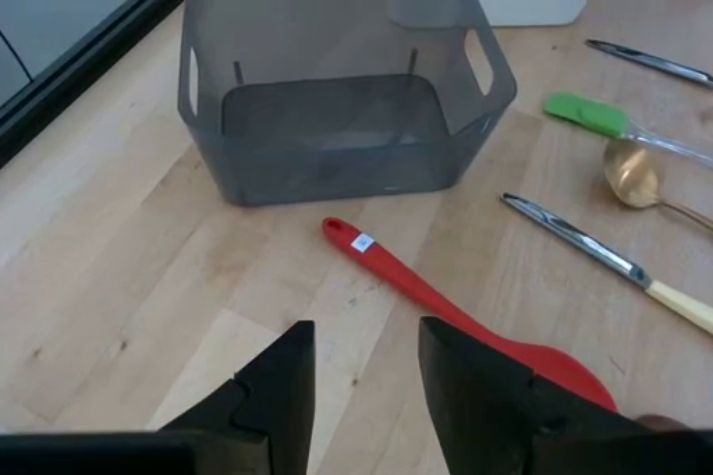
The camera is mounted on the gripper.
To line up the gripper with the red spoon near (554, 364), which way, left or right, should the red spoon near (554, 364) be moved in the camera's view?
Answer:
left
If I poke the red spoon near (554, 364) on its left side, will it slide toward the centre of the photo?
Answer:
no
